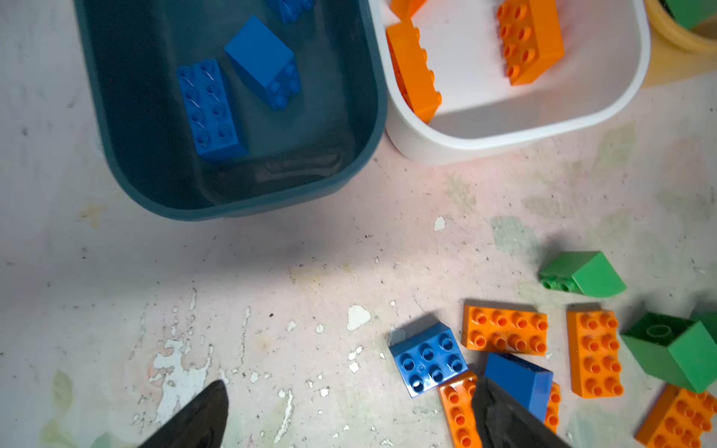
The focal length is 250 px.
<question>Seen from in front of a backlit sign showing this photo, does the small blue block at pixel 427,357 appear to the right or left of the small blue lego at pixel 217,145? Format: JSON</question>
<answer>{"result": "right"}</answer>
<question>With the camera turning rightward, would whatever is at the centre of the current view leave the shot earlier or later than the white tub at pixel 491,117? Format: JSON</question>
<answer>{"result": "earlier"}</answer>
